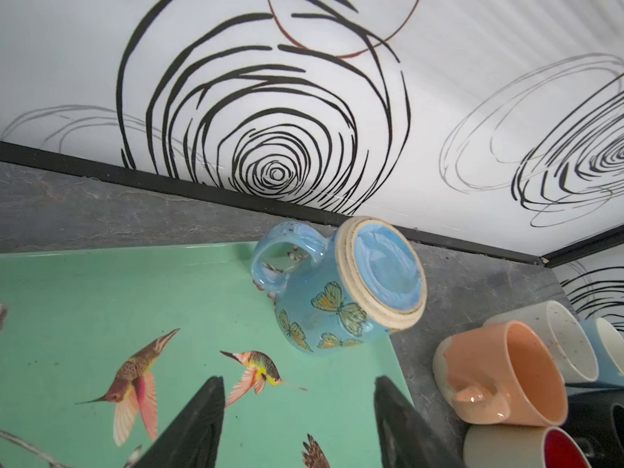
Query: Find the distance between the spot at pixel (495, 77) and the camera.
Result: I'd say 27.1cm.
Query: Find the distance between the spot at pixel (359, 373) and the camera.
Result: I'd say 27.3cm.
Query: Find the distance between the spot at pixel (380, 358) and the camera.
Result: I'd say 29.2cm.
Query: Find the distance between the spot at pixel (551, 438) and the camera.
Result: I'd say 27.1cm.
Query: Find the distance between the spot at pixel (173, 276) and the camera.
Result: I'd say 22.3cm.
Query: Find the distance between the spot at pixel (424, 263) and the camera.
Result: I'd say 42.0cm.
